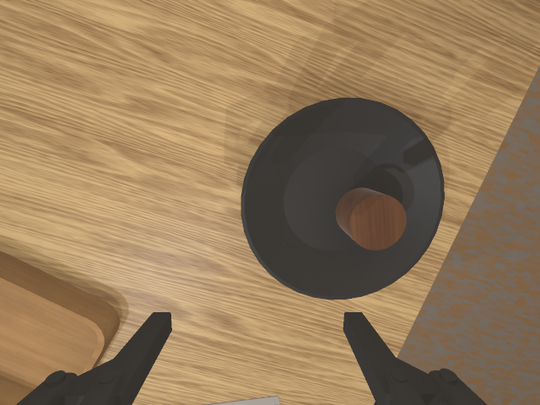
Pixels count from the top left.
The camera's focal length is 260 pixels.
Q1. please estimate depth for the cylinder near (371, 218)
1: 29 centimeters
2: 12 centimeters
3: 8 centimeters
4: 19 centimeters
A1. 4

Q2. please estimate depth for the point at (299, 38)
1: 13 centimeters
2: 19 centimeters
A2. 2

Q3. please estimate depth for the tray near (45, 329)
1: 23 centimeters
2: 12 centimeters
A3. 1

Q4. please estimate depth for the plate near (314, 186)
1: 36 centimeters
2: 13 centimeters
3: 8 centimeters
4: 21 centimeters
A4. 4

